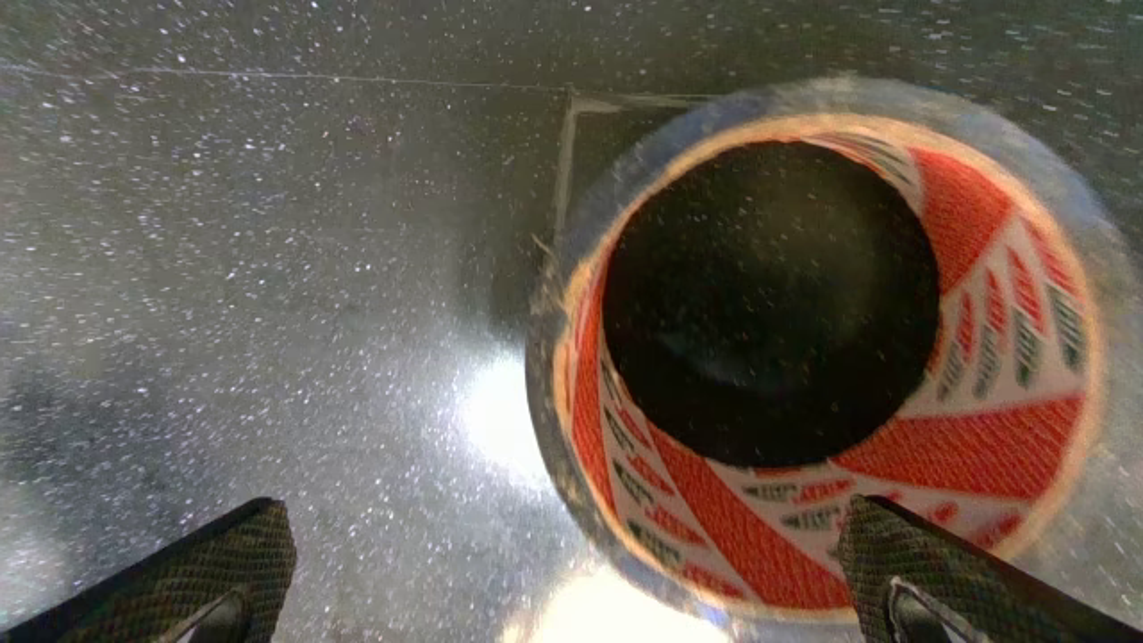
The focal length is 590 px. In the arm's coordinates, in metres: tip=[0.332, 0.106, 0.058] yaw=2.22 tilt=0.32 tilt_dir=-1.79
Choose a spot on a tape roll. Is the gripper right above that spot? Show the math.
Tape roll: pixel (717, 533)
Spot straight below the gripper: (572, 502)
Error right in the image ~ 0.026 m
Error up in the image ~ -0.014 m
Image right, in the arm's axes = (cos(yaw), sin(yaw)) = (cos(2.22), sin(2.22)) = (-0.605, 0.797)
Image up, in the arm's axes = (-sin(yaw), cos(yaw)) = (-0.797, -0.605)
Move = error right * image right + error up * image up = 0.026 * (-0.605, 0.797) + (-0.014) * (-0.797, -0.605) = (-0.005, 0.029) m
Goal = tip + move = (0.332, 0.106) + (-0.005, 0.029) = (0.327, 0.135) m
Distance to move = sqrt((-0.005)**2 + 0.029**2) = 0.029 m
Lined up (within 0.02 m)? 0.029 >= 0.02, so no
